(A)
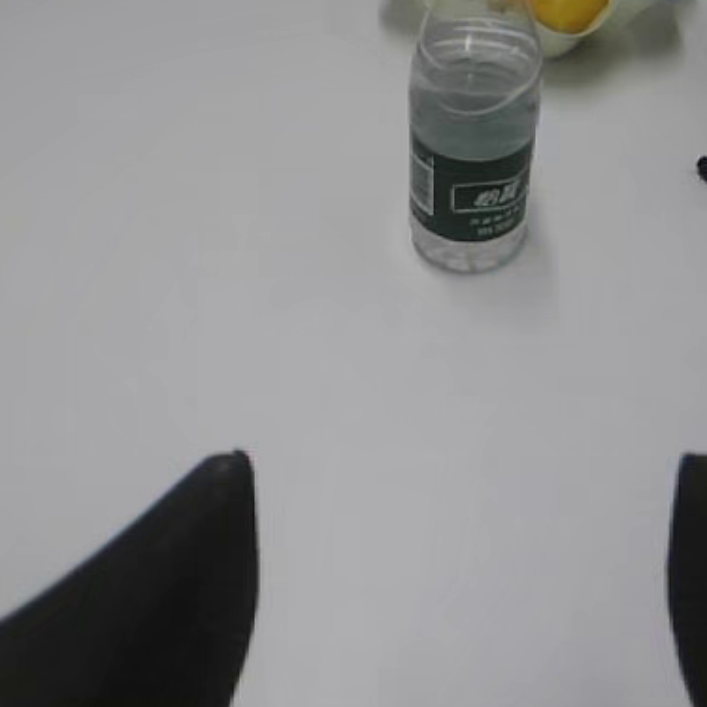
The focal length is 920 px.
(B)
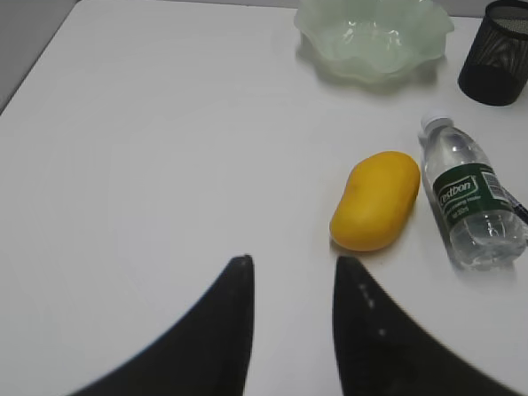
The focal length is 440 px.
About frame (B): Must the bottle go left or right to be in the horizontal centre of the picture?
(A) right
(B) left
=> (B) left
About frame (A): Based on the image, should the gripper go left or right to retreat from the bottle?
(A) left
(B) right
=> (A) left
